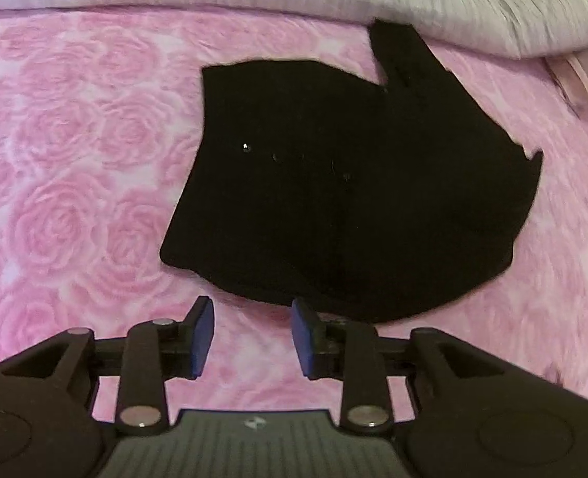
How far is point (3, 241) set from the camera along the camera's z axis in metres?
0.352

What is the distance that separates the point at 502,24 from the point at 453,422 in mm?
883

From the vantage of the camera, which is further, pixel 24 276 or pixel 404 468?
pixel 24 276

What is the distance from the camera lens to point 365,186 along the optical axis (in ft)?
1.587

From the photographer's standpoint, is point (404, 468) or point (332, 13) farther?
point (332, 13)

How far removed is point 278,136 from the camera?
0.480 meters

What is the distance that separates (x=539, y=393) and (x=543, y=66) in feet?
3.529

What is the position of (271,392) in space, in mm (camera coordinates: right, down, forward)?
(-20, 155, 363)

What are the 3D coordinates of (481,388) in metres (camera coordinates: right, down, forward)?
(0.039, 0.031, 0.068)

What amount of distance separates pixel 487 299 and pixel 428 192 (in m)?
0.169

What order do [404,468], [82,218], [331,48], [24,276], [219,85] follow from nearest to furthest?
1. [404,468]
2. [24,276]
3. [82,218]
4. [219,85]
5. [331,48]

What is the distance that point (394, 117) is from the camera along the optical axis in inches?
21.49

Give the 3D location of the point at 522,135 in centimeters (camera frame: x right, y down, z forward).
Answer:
(45.8, -19.3, 64.0)

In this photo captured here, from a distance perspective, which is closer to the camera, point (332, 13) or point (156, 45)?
point (156, 45)

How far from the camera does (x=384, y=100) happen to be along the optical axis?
1.826 feet

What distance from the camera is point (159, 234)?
40.8 centimetres

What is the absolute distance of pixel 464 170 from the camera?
538 millimetres

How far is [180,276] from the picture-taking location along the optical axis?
0.395 metres

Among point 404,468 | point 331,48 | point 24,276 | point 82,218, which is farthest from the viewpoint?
point 331,48

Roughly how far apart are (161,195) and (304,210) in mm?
169

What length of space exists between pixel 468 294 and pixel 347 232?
0.187 metres

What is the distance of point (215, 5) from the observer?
1.893 ft

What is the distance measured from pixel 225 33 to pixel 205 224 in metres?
0.356
